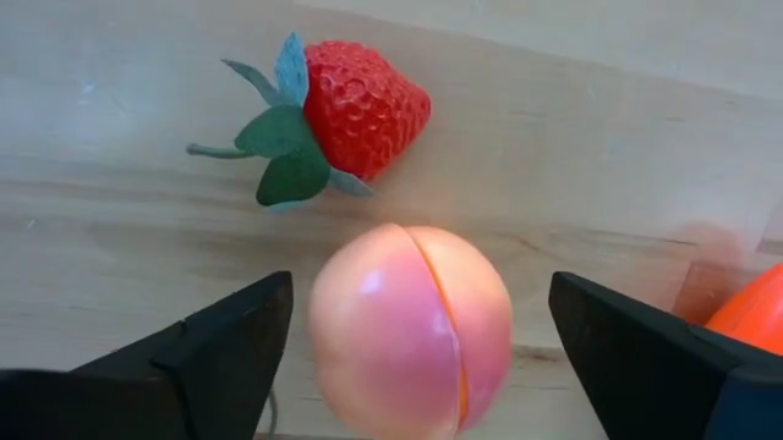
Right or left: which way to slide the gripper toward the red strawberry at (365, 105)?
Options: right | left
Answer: left
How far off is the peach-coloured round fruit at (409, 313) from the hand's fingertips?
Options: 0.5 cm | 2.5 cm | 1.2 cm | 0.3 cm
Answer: 2.5 cm
